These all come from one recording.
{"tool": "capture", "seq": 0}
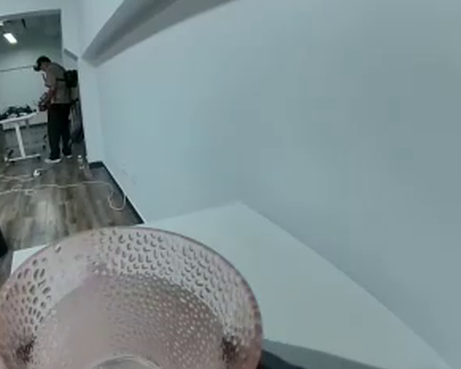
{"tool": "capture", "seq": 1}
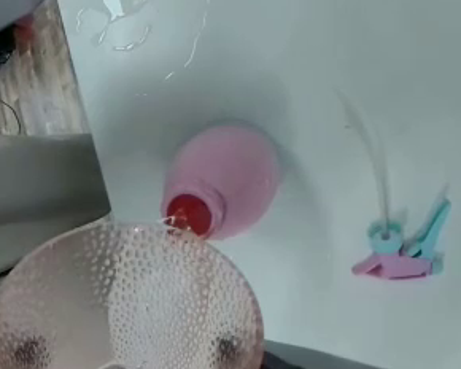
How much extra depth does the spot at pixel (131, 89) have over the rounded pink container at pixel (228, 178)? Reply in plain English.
The gap is 122mm.
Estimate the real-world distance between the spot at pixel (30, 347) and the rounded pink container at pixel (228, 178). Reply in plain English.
It comes to 109mm.
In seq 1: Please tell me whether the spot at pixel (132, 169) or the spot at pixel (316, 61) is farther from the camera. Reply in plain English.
The spot at pixel (132, 169) sits farther back.
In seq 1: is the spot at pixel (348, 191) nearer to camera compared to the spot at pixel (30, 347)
No
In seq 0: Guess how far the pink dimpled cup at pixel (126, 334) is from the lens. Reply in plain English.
Approximately 84mm.
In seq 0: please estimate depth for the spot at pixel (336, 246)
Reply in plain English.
That's 543mm.
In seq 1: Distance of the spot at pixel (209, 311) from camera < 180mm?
Yes
